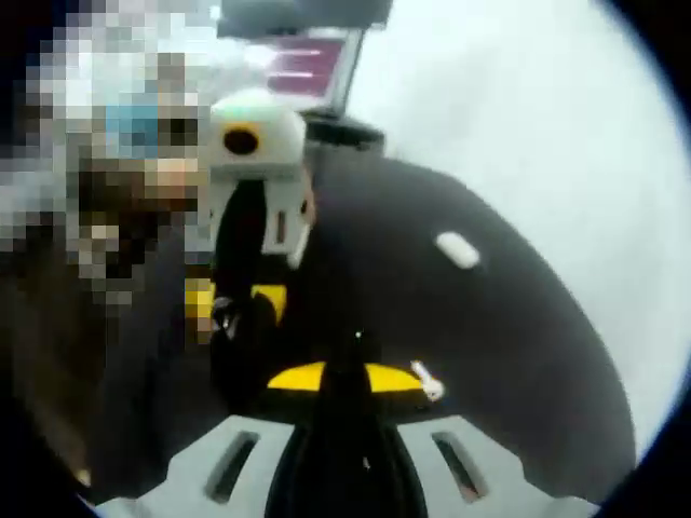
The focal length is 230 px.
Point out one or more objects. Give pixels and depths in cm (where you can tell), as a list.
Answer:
- screen (308,59)
- white case (458,250): 26.4 cm
- earphone (429,382): 13.0 cm
- table (507,356): 16.5 cm
- black case (230,324): 11.3 cm

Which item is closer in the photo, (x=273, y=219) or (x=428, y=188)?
(x=273, y=219)

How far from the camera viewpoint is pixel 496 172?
504 mm

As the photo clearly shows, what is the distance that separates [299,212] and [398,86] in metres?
1.22

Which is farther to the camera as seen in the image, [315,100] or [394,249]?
[315,100]

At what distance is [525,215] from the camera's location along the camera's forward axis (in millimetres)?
427

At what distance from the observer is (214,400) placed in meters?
0.10

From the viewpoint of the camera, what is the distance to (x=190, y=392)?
98 mm

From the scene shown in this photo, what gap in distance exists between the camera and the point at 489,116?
1.561 ft

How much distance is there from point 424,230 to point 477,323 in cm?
16.2

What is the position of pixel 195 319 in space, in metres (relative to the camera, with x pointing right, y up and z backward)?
(-0.110, -0.043, -0.137)

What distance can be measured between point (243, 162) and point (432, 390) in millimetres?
194

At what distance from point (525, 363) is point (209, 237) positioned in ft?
0.99

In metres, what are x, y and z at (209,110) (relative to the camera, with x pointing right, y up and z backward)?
(-0.082, 0.092, -0.098)

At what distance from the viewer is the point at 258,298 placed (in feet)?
0.41

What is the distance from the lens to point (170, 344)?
116 millimetres

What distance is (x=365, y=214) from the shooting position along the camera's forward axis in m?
0.31

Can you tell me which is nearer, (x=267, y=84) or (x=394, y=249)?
(x=394, y=249)
